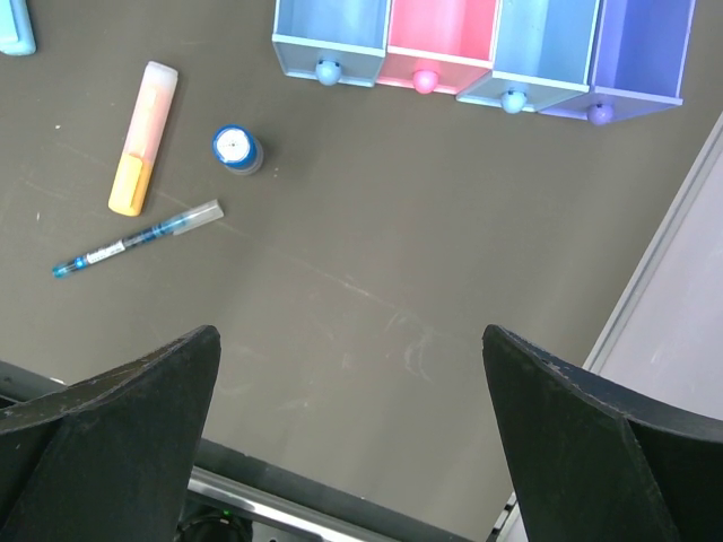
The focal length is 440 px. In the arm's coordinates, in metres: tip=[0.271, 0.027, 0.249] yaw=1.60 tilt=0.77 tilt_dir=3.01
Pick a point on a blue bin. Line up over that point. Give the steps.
Blue bin: at (307, 25)
Spot straight below the gripper: (312, 267)
Offset right in the image: about -0.003 m
Offset up in the image: about 0.192 m
Image right, in the arm's axes = (cos(yaw), sin(yaw)) = (cos(1.60), sin(1.60)) = (-0.029, 1.000)
Image up, in the arm's axes = (-sin(yaw), cos(yaw)) = (-1.000, -0.029)
Move = offset right * image right + offset up * image up = -0.003 * (-0.029, 1.000) + 0.192 * (-1.000, -0.029) = (-0.192, -0.009) m
New position = tip + move = (0.271, 0.027) + (-0.192, -0.009) = (0.079, 0.018) m
Distance to move = sqrt((-0.192)^2 + (-0.009)^2) = 0.192 m
Lined up already (within 0.02 m)? 0.192 >= 0.02, so no
